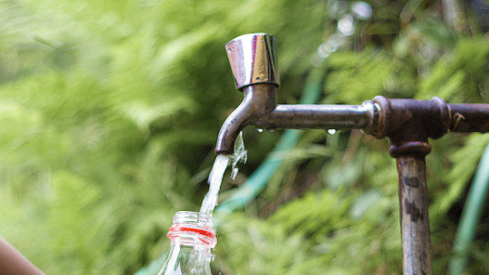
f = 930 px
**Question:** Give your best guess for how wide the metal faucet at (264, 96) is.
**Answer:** Roughly 92 millimeters.

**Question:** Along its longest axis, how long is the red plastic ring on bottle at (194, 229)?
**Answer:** Roughly 31 millimeters.

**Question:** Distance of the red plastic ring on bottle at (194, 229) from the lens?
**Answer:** Roughly 570 millimeters.

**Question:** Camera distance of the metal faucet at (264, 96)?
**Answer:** Roughly 564 millimeters.

